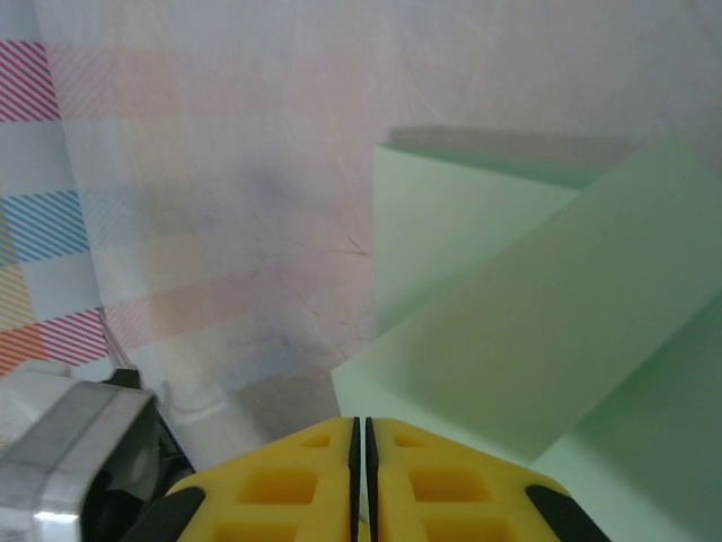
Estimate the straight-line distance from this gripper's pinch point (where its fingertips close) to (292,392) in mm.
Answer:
105

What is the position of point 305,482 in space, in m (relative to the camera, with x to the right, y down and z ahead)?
(-0.008, 0.033, 0.069)

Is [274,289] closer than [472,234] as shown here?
No

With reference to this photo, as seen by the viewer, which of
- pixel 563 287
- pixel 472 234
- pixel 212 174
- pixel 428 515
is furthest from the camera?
pixel 212 174

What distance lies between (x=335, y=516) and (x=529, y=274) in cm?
5.2

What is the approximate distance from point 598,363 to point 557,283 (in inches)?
0.58

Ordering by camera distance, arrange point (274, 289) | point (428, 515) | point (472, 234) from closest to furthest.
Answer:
point (428, 515)
point (472, 234)
point (274, 289)

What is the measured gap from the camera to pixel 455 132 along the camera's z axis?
0.317 ft

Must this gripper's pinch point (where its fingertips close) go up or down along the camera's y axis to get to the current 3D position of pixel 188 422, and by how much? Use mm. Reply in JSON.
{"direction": "down", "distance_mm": 88}

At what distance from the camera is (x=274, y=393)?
0.683ft

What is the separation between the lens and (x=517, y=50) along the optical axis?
0.268ft

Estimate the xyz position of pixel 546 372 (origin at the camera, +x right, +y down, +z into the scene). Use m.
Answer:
(0.035, 0.018, 0.080)

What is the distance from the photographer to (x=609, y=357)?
0.238 feet

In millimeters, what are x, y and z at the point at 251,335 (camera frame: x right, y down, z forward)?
(-51, 31, 214)

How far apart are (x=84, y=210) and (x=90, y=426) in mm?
496

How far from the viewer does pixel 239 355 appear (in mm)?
232

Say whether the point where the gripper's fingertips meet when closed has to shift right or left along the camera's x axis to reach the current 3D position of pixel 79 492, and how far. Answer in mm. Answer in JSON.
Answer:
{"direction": "left", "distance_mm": 68}

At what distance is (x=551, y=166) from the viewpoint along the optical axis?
0.082 meters

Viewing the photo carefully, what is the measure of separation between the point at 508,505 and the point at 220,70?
0.177 metres

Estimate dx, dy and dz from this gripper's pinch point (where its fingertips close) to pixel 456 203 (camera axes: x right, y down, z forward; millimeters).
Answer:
(21, -51, 8)

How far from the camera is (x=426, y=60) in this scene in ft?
0.321

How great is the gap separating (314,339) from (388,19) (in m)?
0.108

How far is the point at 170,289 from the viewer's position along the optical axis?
0.307 metres

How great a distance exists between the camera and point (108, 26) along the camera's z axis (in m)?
0.276

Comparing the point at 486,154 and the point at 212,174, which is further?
the point at 212,174

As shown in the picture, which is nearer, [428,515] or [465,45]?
[428,515]
